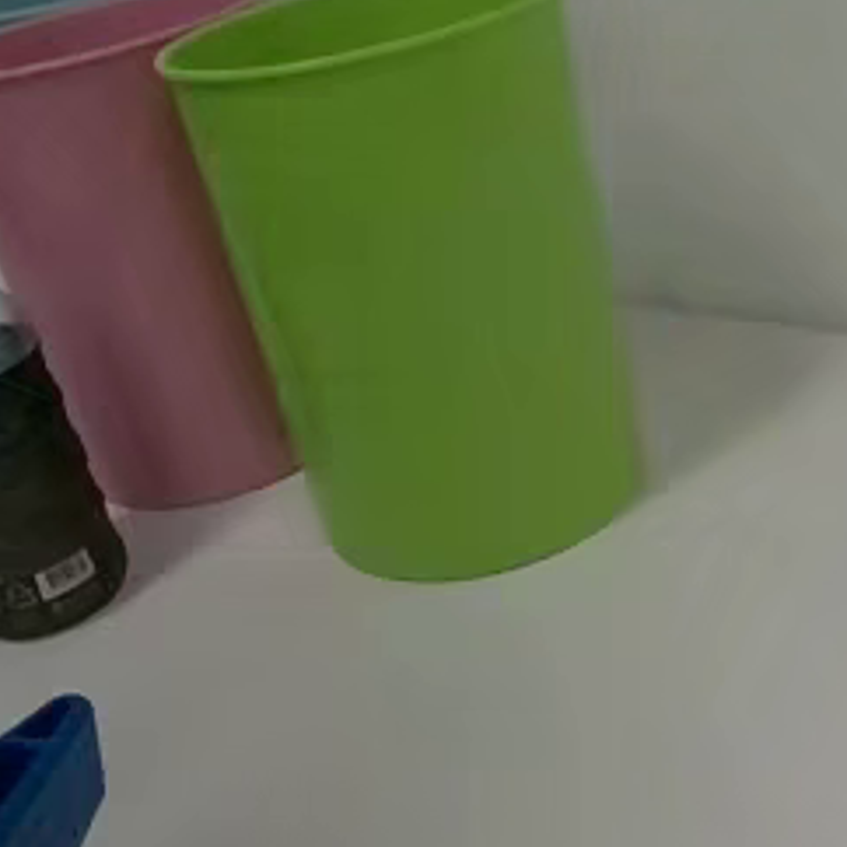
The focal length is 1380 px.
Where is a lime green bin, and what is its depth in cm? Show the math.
Pixel: (411, 218)
Edges: (255, 316), (603, 238)
Size in the image = √((603 − 255)² + (316 − 238)²) = 357 px
Real size ≈ 13.9 cm
Distance = focal length × real size / size in the image = 1380 × 13.9 / 357 = 53.7 cm
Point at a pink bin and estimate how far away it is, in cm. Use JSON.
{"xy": [89, 194], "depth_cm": 58.8}
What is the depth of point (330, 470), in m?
0.562
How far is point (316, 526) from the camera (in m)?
0.625
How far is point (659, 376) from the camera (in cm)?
68.4
